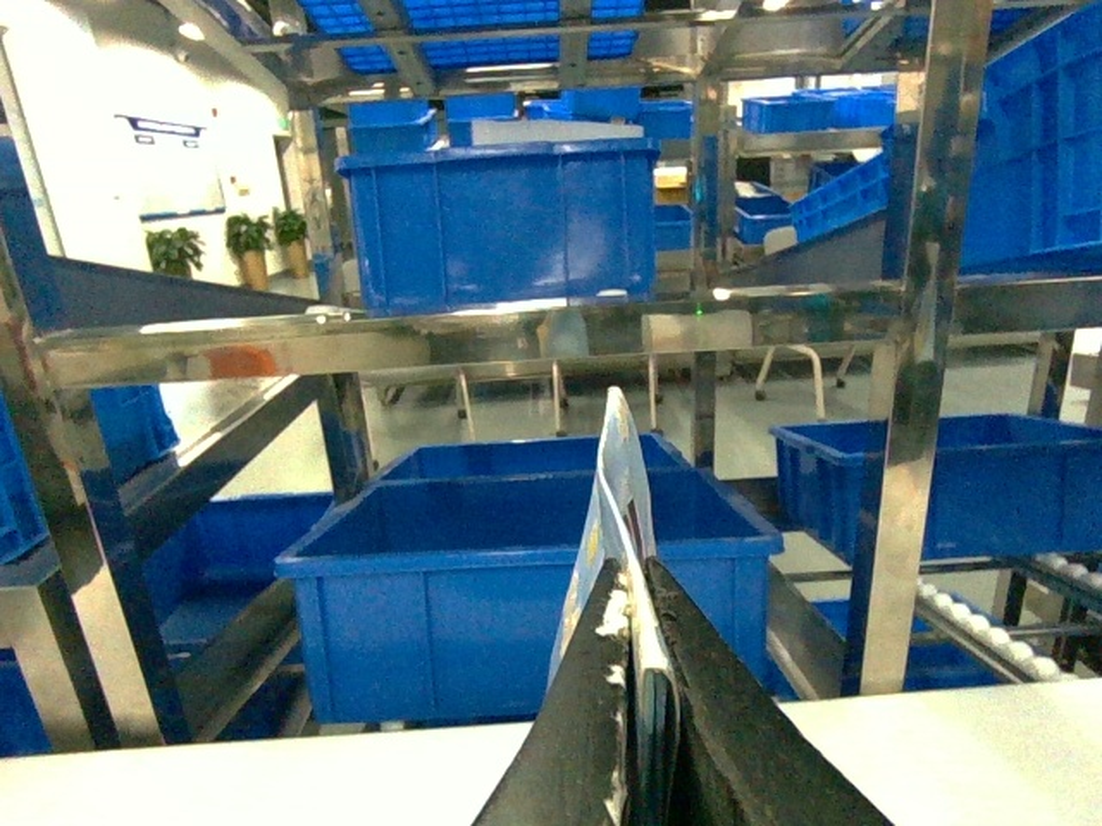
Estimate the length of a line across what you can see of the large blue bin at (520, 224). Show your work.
Actual size: about 32.5 cm
Edge pixels: (357, 236), (652, 215)
Size in the image = sqrt((652 - 357)^2 + (236 - 215)^2) = 296 px
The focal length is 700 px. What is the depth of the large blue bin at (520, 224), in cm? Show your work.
Depth = focal length * actual size / size in the image = 700 * 32.5 / 296 = 76.9 cm
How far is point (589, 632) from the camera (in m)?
0.080
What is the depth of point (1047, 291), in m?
0.476
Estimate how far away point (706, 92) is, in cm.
108.5
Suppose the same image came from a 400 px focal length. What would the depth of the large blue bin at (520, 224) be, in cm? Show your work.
Depth = focal length * actual size / size in the image = 400 * 32.5 / 296 = 43.9 cm
